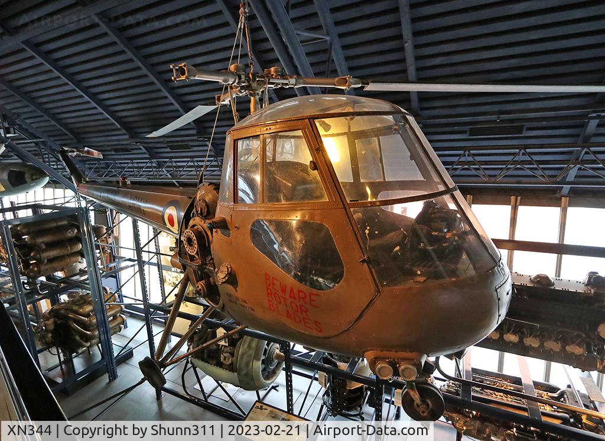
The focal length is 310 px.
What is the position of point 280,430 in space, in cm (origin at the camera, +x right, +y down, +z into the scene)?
(-28, 276, 411)

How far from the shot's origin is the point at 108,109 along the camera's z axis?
10.4m

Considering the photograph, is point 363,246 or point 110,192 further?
point 110,192

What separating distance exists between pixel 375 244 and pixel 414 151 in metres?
0.93

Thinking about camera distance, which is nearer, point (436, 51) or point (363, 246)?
point (363, 246)

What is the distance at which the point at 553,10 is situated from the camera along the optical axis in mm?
5047

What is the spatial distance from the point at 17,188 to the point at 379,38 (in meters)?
9.72

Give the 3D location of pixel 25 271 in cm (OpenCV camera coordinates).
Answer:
(-587, 108, 661)

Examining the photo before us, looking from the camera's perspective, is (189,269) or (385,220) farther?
(189,269)

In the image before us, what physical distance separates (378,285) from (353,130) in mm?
1098

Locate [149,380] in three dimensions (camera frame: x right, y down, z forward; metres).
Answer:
(-1.40, 1.46, 2.85)

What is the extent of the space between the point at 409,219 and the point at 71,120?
14.2 m

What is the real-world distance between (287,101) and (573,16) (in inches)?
218

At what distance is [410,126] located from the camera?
2.44 meters

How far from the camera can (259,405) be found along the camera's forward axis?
14.9ft

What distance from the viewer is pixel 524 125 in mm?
6738

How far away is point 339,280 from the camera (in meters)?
1.94

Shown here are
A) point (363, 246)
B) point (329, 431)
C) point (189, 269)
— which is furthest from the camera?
point (329, 431)

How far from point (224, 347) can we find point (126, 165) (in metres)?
12.0

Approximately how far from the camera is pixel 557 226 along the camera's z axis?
8867mm

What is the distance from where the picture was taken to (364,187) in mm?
2062

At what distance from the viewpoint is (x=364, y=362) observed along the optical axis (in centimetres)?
525

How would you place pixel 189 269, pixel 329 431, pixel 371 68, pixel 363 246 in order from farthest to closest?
pixel 371 68
pixel 329 431
pixel 189 269
pixel 363 246
